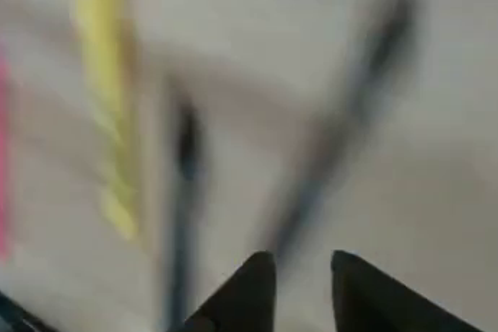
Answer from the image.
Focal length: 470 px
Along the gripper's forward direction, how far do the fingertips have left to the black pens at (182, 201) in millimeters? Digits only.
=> 105
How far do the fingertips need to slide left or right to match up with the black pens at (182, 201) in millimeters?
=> left 45
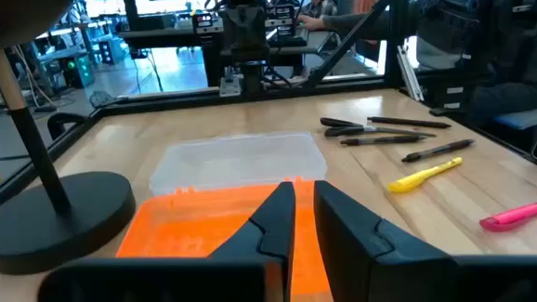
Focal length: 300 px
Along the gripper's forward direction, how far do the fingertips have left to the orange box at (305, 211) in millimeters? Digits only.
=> 203
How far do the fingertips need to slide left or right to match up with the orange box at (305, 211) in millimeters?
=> right 27
